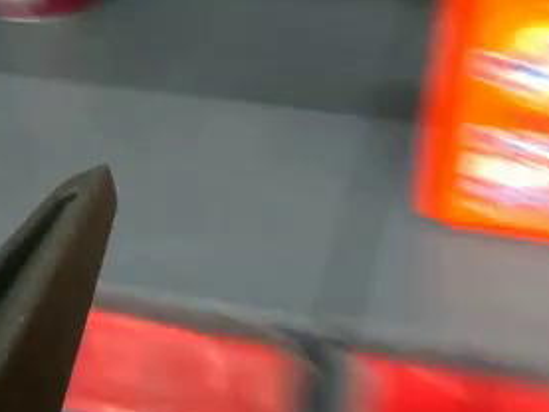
1. Where along the depth axis is pixel [482, 280], counting from the camera (metres)? Just the number.
0.215
2. What distance separates pixel [2, 64] from the camera (metres)? Just the number.
0.351
3. Please tell me the depth of pixel [452, 240] as seen from the camera. In metres, please. Just the number.
0.231
4. Out of pixel [440, 183] and pixel [266, 111], which one is the farther away?
pixel [266, 111]
5. Can you estimate how far pixel [266, 111] is from pixel [452, 240] (metres)? Just the number.
0.116
